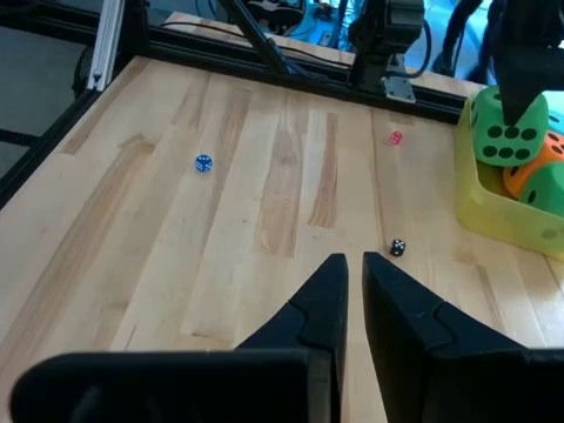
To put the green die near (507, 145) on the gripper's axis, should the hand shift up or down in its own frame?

To aim directly at the green die near (507, 145), the end effector must shift, in its own frame, down.

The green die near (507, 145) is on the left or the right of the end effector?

Looks like right.

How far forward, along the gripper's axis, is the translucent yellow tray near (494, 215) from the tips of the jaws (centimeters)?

About 32.5 centimeters along the axis.

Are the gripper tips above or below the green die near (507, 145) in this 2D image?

The gripper tips appear below the green die near (507, 145) in the 2D image.

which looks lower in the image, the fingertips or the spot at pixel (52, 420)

In the image, the spot at pixel (52, 420) appears lower than the fingertips.

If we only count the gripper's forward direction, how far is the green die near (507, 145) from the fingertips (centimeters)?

That'd be 36.4 centimeters.

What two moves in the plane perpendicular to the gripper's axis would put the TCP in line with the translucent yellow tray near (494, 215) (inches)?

Move the gripper 7.4 inches right and 4.3 inches down.

